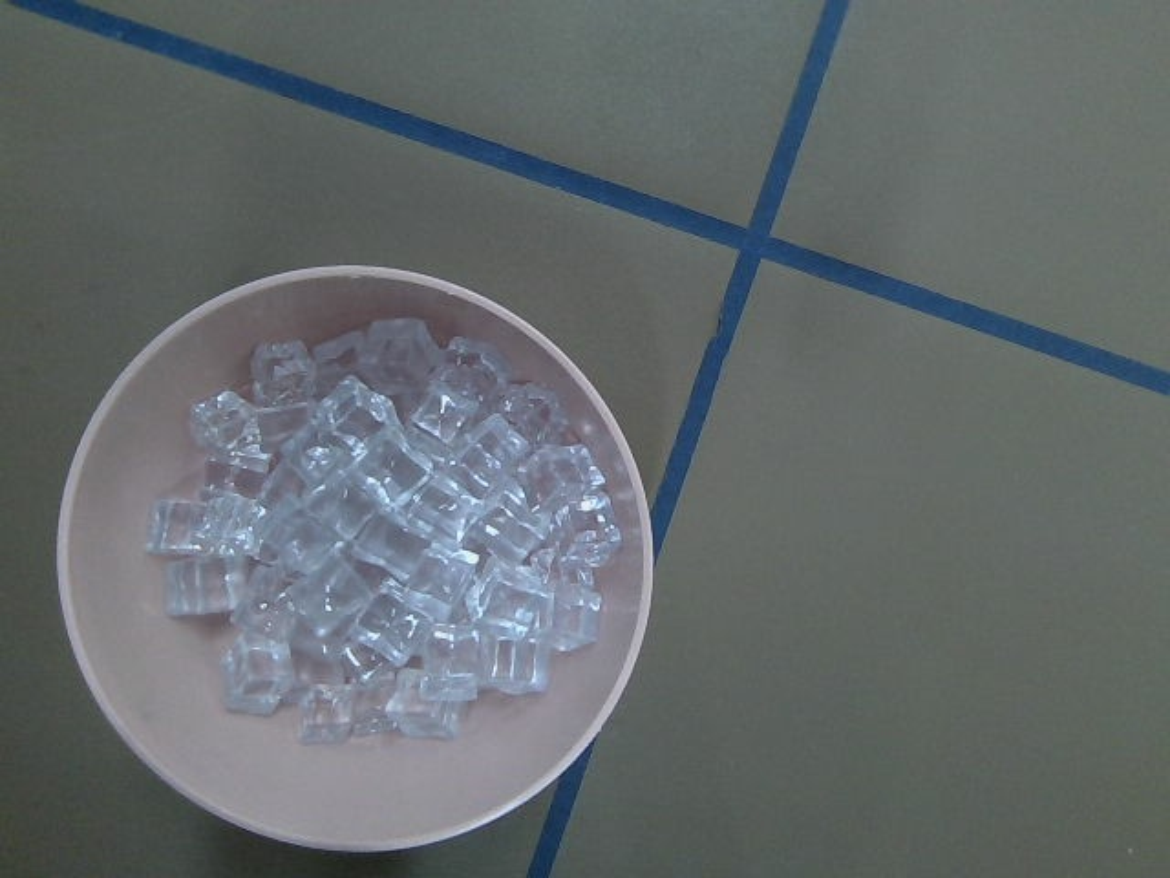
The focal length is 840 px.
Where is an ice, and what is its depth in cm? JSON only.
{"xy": [205, 586], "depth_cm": 33.2}
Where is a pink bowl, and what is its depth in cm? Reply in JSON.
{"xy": [388, 791], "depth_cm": 32.5}
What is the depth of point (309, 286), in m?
0.287
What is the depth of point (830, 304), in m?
0.379
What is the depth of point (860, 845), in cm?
39.9
